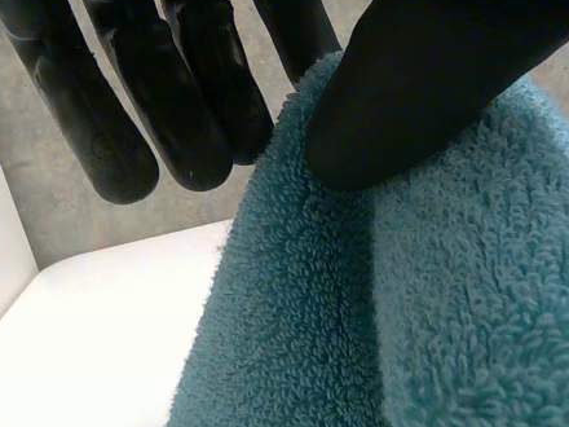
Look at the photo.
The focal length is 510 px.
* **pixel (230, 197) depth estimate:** 0.688 m.
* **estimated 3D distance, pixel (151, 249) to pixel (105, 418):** 0.320 m.
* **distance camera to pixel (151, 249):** 0.643 m.
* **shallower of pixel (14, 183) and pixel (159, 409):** Pixel (159, 409).
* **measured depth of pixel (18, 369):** 0.425 m.
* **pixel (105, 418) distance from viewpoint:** 0.341 m.
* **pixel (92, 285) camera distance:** 0.570 m.
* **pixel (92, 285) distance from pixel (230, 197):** 0.214 m.
